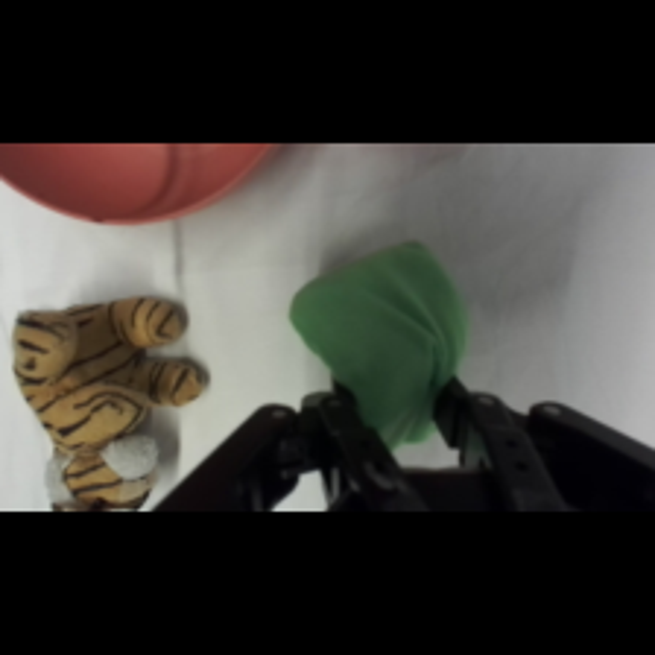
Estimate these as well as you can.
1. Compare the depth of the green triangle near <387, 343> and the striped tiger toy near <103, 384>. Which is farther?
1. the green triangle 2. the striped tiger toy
2. the striped tiger toy
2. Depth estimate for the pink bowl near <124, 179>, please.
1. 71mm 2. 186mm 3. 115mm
2. 186mm
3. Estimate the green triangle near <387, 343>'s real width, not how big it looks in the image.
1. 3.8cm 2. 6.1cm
2. 6.1cm
